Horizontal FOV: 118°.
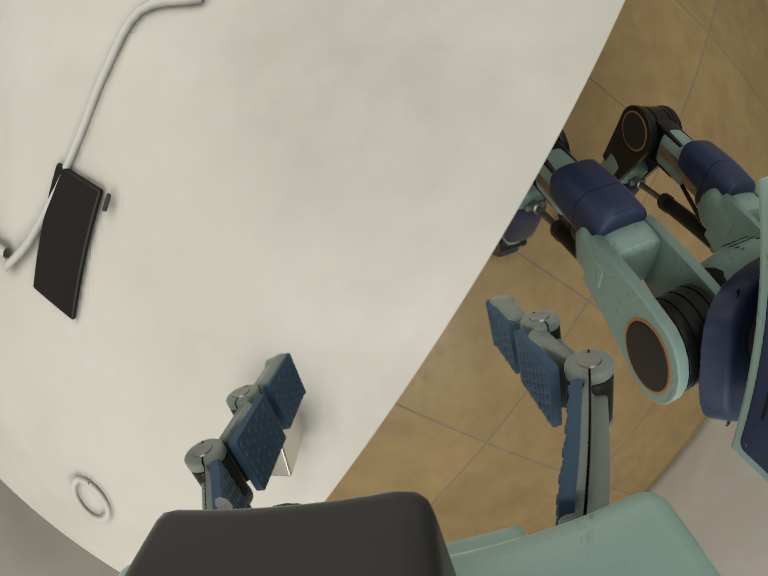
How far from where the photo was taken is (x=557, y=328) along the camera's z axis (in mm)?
134

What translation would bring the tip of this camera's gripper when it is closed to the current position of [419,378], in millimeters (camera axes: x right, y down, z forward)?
(107, 249, 974)

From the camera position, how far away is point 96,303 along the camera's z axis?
304 millimetres

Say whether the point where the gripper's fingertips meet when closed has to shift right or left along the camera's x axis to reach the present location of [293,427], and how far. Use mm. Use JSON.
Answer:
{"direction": "left", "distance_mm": 83}

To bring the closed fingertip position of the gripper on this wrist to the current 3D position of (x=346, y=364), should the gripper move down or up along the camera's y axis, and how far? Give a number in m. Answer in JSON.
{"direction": "down", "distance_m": 0.032}

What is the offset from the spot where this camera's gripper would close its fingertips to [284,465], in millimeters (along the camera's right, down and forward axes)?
(-86, 112, 108)

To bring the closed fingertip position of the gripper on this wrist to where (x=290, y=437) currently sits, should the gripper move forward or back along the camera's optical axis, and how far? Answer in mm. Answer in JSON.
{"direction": "forward", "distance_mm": 126}

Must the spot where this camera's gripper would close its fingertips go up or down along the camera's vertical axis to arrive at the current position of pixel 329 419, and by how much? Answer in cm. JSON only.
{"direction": "down", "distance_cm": 8.9}

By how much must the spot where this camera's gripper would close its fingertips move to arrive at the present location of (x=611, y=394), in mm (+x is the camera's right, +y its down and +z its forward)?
(65, -2, -73)

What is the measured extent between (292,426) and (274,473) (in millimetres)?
45

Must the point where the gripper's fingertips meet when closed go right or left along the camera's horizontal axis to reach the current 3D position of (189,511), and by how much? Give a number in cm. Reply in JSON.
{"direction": "left", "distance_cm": 2.5}

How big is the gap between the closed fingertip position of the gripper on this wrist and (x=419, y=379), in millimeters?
1013

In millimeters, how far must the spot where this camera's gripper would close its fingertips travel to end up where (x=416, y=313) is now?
138

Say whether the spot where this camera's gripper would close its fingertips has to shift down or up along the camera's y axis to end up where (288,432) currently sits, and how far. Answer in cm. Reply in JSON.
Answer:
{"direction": "down", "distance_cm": 8.7}

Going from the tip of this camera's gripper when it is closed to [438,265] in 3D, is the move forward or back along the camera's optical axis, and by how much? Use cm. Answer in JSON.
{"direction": "forward", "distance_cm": 12.5}

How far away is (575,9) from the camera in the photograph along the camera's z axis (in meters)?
0.232

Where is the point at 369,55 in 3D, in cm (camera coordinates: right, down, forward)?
(-1.1, -17.9, 25.0)

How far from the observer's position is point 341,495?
4.220ft

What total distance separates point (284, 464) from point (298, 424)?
5.1 cm

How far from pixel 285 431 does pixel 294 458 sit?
0.108 feet
